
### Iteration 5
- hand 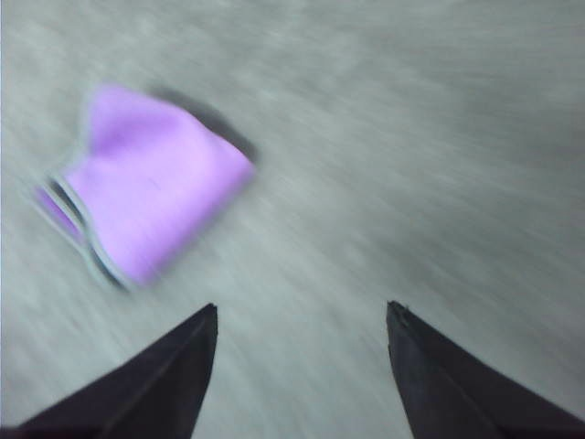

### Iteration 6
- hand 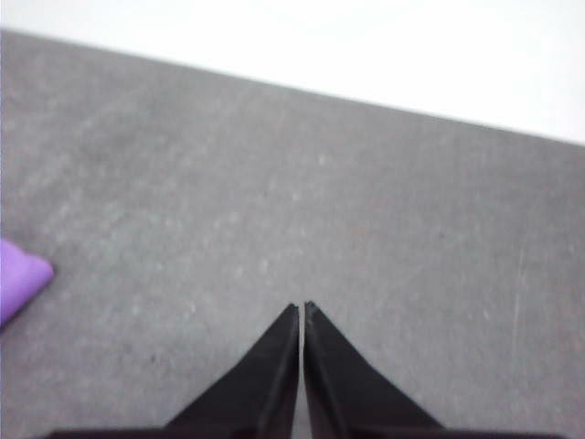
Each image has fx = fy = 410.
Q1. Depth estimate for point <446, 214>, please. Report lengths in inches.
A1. 21.2

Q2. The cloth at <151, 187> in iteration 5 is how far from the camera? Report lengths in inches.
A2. 10.7

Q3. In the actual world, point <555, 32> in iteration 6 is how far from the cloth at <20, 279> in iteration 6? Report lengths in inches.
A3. 28.9

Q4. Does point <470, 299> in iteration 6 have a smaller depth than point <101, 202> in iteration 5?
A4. No

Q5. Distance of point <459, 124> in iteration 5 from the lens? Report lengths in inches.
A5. 10.1

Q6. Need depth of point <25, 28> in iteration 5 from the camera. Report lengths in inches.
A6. 14.8

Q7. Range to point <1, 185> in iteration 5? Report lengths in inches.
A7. 13.4

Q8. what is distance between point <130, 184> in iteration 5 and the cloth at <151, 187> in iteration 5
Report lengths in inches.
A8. 0.6

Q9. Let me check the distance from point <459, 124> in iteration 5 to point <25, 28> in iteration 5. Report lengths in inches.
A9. 15.2

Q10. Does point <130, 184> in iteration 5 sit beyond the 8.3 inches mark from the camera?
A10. Yes

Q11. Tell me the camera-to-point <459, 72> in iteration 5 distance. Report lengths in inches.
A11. 10.4

